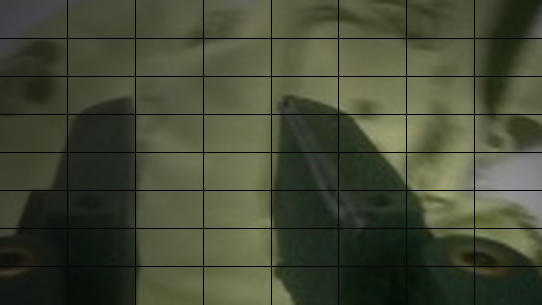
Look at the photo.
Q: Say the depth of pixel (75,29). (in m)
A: 0.235
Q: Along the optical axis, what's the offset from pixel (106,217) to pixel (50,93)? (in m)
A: 0.152
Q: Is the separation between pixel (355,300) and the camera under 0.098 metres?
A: Yep.
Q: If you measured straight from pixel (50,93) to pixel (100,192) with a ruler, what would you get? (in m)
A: 0.160
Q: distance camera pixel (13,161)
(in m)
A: 0.211
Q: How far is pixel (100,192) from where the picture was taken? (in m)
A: 0.075
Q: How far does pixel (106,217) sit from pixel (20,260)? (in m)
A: 0.010
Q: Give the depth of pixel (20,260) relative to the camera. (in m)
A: 0.066
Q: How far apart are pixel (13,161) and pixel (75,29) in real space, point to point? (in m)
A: 0.056
